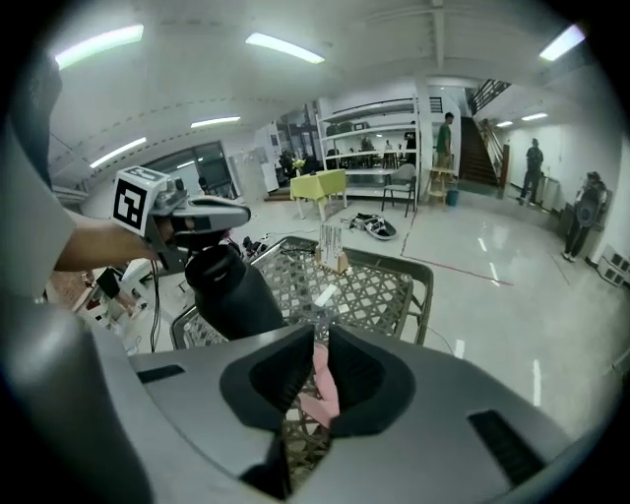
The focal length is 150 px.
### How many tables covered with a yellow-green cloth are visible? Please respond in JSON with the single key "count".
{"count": 1}

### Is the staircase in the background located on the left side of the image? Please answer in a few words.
No, it is not.

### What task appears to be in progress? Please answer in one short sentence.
A hand-held gripper appears to be grasping a pink item above a patterned surface.

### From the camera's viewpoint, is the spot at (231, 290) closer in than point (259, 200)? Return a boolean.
true

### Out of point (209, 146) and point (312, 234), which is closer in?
point (312, 234)

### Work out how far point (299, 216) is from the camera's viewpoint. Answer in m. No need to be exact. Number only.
2.9

